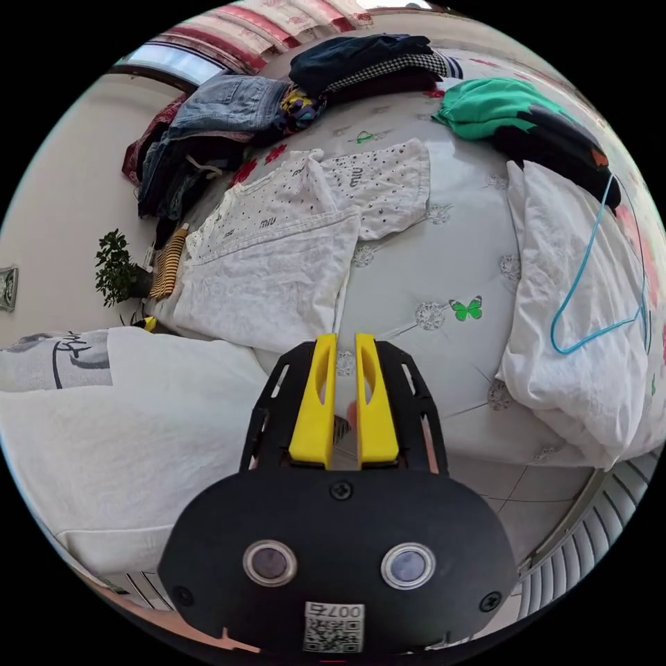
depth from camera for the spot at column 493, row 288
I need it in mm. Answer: ~161 mm.
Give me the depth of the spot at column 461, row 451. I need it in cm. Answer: ~16.4 cm.
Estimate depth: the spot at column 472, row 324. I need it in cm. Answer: ~17.1 cm.
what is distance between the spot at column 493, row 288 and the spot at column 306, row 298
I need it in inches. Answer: ~9.0 in.
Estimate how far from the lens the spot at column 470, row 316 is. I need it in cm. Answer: ~17.2 cm.
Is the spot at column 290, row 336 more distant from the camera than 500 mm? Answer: No.
